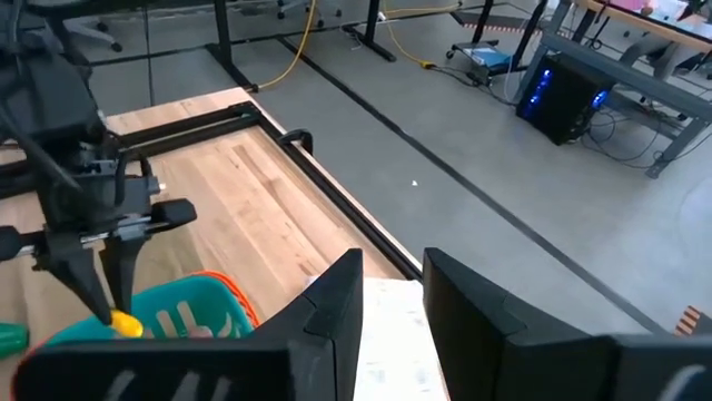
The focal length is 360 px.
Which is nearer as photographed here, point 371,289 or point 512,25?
point 371,289

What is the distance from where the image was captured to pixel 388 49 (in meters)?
3.76

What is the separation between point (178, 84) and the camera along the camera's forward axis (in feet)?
8.86

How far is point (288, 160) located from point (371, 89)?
2446 millimetres

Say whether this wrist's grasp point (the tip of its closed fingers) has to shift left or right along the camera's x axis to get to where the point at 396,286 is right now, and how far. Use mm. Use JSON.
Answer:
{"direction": "right", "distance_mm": 44}

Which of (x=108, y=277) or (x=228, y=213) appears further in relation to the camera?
(x=228, y=213)

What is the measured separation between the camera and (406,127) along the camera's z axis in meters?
2.77

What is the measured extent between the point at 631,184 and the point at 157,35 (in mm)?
4104

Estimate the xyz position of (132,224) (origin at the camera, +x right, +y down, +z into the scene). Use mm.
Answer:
(-216, 22, 337)

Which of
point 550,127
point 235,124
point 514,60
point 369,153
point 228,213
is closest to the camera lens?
point 228,213

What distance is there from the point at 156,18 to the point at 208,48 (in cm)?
82.6

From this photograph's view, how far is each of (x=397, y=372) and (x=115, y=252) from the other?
37.9 cm

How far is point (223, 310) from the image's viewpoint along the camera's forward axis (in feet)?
1.64

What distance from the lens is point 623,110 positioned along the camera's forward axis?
3074 millimetres

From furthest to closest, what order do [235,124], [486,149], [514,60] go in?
[514,60], [486,149], [235,124]

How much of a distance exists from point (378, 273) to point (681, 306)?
83.59 inches

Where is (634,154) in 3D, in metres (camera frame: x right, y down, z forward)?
(2.230, -0.379, 2.958)

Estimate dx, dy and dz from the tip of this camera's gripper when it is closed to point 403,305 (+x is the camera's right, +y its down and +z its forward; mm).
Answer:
(53, 149, 470)

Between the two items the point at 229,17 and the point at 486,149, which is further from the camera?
the point at 229,17

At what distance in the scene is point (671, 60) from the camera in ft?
9.32

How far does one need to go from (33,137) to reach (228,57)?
304.2 centimetres

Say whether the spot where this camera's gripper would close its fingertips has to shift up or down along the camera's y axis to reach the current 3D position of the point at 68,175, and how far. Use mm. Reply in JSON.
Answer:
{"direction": "up", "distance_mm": 38}

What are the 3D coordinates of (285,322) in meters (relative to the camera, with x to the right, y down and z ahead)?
(-0.014, 0.021, 0.063)

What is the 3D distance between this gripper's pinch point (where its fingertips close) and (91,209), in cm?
31.2

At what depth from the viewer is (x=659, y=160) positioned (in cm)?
274.5

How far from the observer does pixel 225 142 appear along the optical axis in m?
0.85

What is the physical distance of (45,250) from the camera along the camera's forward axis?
0.968 feet
